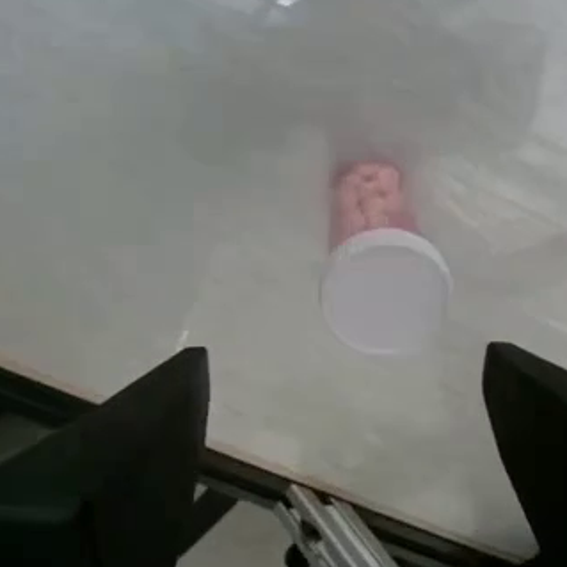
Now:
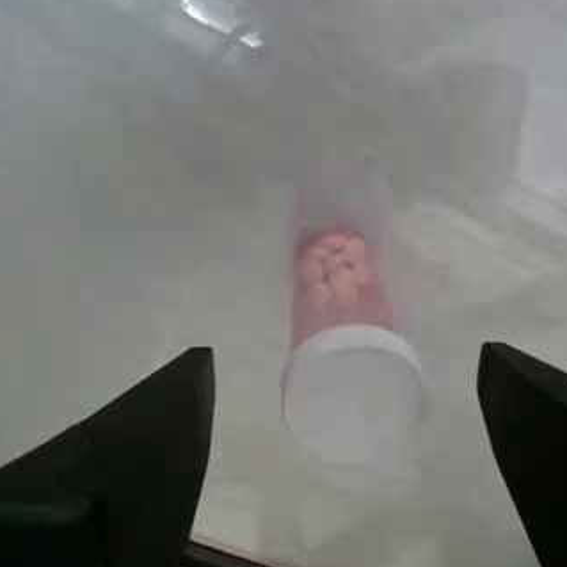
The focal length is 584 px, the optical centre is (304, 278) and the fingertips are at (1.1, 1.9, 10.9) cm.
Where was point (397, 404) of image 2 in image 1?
[425, 300]
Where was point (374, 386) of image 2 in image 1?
[403, 285]
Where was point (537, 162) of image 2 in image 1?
[560, 115]
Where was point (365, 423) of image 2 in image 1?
[397, 315]
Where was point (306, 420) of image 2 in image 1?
[342, 312]
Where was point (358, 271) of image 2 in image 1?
[390, 199]
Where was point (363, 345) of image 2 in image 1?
[393, 245]
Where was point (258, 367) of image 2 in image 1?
[295, 289]
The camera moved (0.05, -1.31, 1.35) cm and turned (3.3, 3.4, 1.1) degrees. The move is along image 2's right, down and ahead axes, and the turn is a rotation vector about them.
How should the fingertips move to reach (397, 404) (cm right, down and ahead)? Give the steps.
Match in image 1: (425, 300)
Lens distortion: small
With the camera's turn undone = (425, 300) rotated by (-3.3, -3.4, -1.1) degrees = (390, 331)
Parallax in y = 331 - 404 = -73 px
Pixels from centre = 331 - 278 = 53 px
Depth = (focal length * move down - pixels from centre * move ahead) / parallax = (584 * (-1.31) - 53 * 1.35) / (-73) = (-765.04 - 71.55) / (-73) = -836.59 / (-73) = 11.5 cm
Right of the camera = (x - centre x) * depth / focal length = (397 - 304) * 11.5 / 584 = 1.8 cm
Down from the camera = (y - centre y) * depth / focal length = (404 - 278) * 11.5 / 584 = 2.5 cm
Offset = (right, down, depth) - fingertips = (1.8, 2.5, 11.5) - (1.1, 1.9, 10.9) = (0.7, 0.6, 0.6) cm
If I closed now, would that point be between the fingertips? yes
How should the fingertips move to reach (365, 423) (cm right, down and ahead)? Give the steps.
Match in image 1: (397, 315)
Lens distortion: small
With the camera's turn undone = (397, 315) rotated by (-3.3, -3.4, -1.1) degrees = (363, 347)
Parallax in y = 347 - 423 = -76 px
Pixels from centre = 347 - 278 = 69 px
Depth = (focal length * move down - pixels from centre * move ahead) / parallax = (584 * (-1.31) - 69 * 1.35) / (-76) = (-765.04 - 93.15) / (-76) = -858.19 / (-76) = 11.3 cm
Right of the camera = (x - centre x) * depth / focal length = (365 - 304) * 11.3 / 584 = 1.2 cm
Down from the camera = (y - centre y) * depth / focal length = (423 - 278) * 11.3 / 584 = 2.8 cm
Offset = (right, down, depth) - fingertips = (1.2, 2.8, 11.3) - (1.1, 1.9, 10.9) = (0.1, 0.9, 0.4) cm
If I closed now, would that point be between the fingertips? maybe
